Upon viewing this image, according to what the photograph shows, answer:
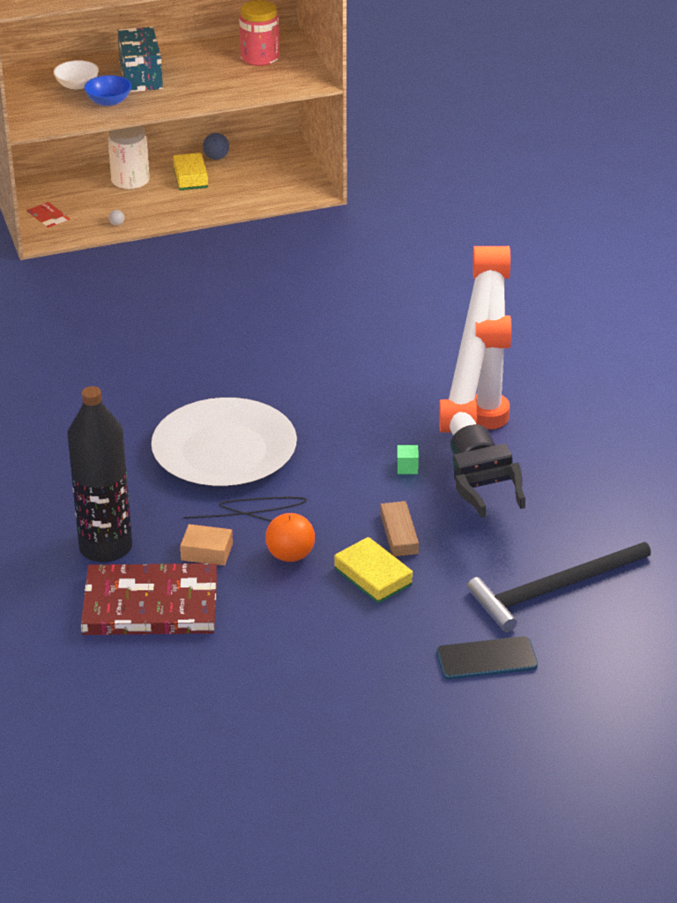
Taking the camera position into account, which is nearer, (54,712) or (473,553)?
(54,712)

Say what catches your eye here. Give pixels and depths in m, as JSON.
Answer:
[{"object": "book", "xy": [150, 599], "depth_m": 3.333}, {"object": "phone", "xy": [487, 657], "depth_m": 3.245}]

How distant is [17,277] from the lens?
411.9 cm

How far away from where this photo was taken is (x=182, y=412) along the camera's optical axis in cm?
373.0

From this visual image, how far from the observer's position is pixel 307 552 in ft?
11.203

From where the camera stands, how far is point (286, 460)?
361.3 cm

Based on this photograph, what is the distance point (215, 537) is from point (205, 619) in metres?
0.189

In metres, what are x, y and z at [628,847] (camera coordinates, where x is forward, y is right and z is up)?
(2.950, 0.406, -0.553)

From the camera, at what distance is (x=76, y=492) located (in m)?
3.374

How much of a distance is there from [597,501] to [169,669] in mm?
806

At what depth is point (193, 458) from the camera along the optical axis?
11.977ft

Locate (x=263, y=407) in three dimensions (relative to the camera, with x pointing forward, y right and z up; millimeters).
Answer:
(3738, -134, 77)

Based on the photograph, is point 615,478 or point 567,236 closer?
point 615,478

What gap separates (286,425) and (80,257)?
2.364 feet

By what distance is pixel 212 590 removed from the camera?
3.349 metres

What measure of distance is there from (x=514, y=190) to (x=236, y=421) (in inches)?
38.20

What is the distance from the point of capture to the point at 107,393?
12.503 feet

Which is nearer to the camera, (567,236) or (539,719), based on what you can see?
(539,719)
